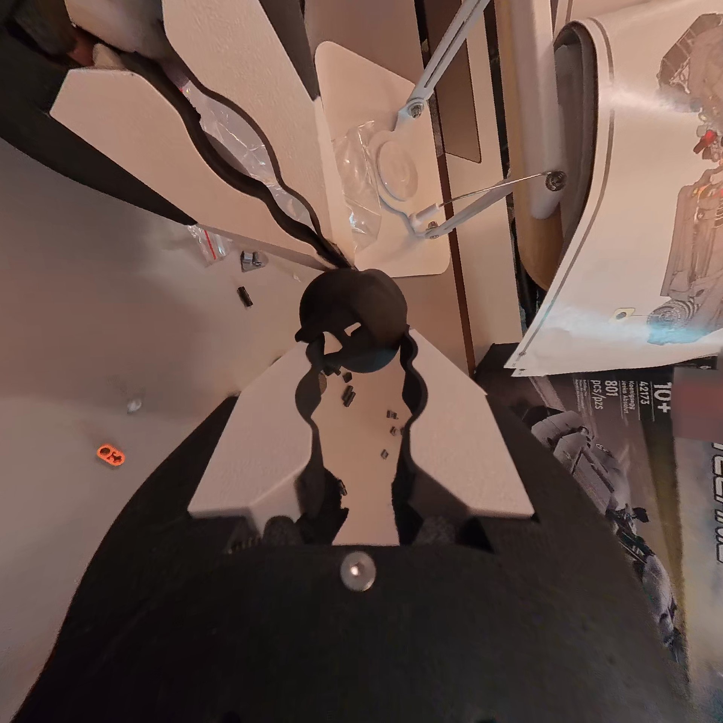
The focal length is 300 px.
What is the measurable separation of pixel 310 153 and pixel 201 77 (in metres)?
0.034

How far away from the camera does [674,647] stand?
1.024 feet

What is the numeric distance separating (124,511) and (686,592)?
47.8 centimetres

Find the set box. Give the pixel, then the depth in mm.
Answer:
(626, 450), 315 mm

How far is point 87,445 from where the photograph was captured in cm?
18.4

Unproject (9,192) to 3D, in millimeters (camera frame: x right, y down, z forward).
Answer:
(-193, -92, 166)

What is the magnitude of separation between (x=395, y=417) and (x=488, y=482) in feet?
0.896

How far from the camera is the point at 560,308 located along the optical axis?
0.653 ft

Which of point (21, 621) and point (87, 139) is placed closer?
point (87, 139)

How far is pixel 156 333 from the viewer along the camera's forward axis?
20.7cm

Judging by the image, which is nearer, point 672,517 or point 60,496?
point 60,496

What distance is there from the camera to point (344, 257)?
13.6cm

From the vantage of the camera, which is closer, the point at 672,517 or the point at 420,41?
the point at 672,517

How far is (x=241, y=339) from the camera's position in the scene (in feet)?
0.789

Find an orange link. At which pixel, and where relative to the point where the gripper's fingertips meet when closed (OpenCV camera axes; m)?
(111, 455), offset (-0.153, 0.072, 0.033)

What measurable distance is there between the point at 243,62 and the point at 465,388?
11.3 centimetres

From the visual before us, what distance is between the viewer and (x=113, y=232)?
0.634 ft

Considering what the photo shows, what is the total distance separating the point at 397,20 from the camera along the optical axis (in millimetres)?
354

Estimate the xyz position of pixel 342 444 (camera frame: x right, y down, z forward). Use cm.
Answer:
(-1.9, 8.1, 29.8)

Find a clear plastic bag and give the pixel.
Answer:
[360,188]
